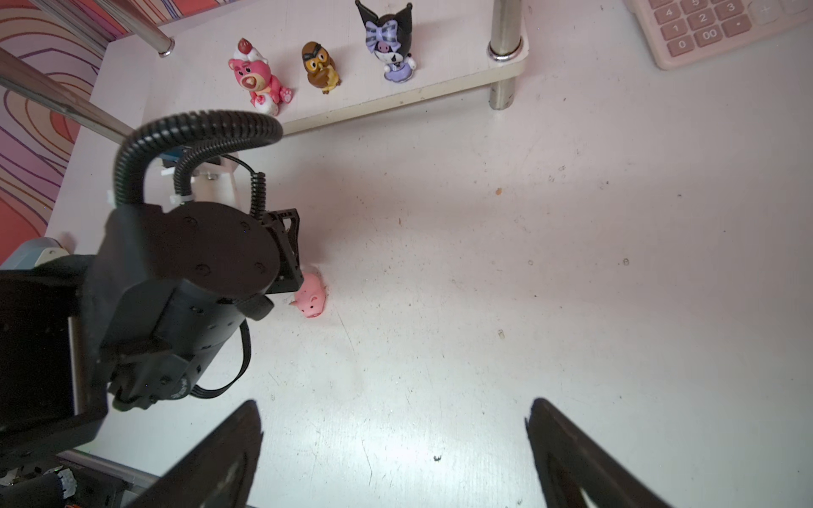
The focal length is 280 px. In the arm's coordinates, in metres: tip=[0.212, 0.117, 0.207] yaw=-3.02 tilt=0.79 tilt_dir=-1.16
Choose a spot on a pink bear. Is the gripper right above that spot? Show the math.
Pink bear: at (256, 76)
Going straight down, the gripper lands at: (448, 369)
Error right in the picture ≈ -0.177 m
Error up in the picture ≈ 0.273 m
Picture right, in the arm's axes = (cos(yaw), sin(yaw)) = (cos(-3.02), sin(-3.02)) = (-0.993, -0.121)
Picture up, in the arm's axes = (-sin(yaw), cos(yaw)) = (0.121, -0.993)
Move = error right * picture right + error up * picture up = -0.177 * (-0.993, -0.121) + 0.273 * (0.121, -0.993) = (0.209, -0.250) m
New position = tip + move = (0.212, 0.117) + (0.209, -0.250) = (0.421, -0.133) m
Distance to move = sqrt(0.209^2 + (-0.250)^2) = 0.326 m
Lined up (within 0.02 m)? 0.326 >= 0.02, so no
